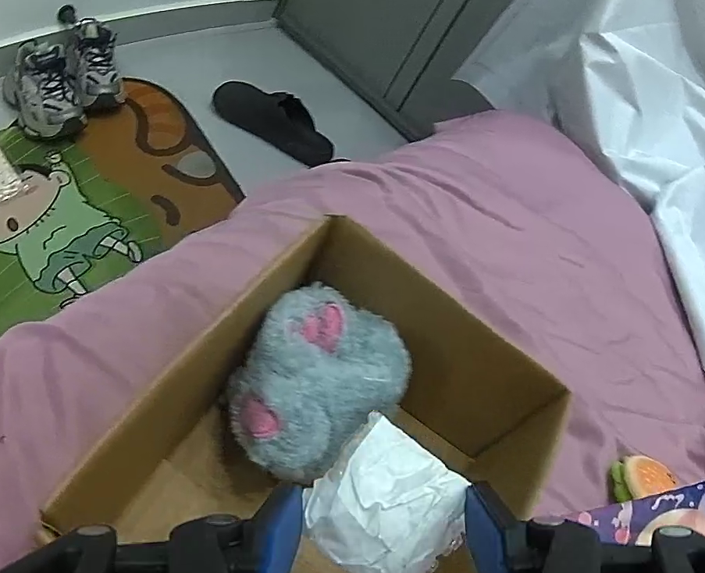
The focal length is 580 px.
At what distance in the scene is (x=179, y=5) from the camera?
1.253 meters

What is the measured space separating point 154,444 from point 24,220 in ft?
2.481

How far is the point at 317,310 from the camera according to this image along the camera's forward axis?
0.919ft

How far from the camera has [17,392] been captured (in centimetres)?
24.9

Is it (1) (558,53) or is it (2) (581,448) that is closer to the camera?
(2) (581,448)

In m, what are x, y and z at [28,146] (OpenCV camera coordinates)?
(-0.583, -0.267, 0.913)

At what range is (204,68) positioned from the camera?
4.136ft

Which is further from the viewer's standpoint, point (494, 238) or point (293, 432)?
point (494, 238)

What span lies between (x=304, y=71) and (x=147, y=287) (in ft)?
4.008

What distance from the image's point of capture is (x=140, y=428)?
0.201 metres

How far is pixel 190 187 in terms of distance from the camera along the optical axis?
100.5cm

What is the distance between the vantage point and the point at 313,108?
1314 millimetres

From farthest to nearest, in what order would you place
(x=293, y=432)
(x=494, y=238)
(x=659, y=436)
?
(x=494, y=238), (x=659, y=436), (x=293, y=432)

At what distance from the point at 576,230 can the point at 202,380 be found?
421 millimetres

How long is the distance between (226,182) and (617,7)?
72.4cm

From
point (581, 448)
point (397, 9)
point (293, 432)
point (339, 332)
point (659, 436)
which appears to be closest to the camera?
point (293, 432)

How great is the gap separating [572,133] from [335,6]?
3.124 feet

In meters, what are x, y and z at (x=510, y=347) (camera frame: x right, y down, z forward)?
(0.076, 0.029, 0.274)

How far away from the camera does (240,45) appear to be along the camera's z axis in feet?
4.517

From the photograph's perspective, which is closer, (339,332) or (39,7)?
(339,332)

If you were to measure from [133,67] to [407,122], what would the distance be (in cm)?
66.0

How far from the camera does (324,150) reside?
118.2cm

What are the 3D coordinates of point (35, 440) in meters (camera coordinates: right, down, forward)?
(-0.151, 0.068, 0.238)
